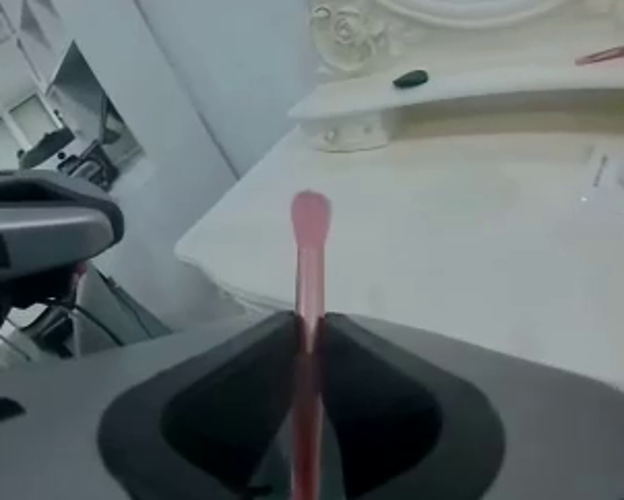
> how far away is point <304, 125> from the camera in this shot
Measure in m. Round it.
0.54 m
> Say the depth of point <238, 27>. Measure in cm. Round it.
63 cm
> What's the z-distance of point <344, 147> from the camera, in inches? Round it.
21 in
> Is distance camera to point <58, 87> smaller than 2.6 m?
yes
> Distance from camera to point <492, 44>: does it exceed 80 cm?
no
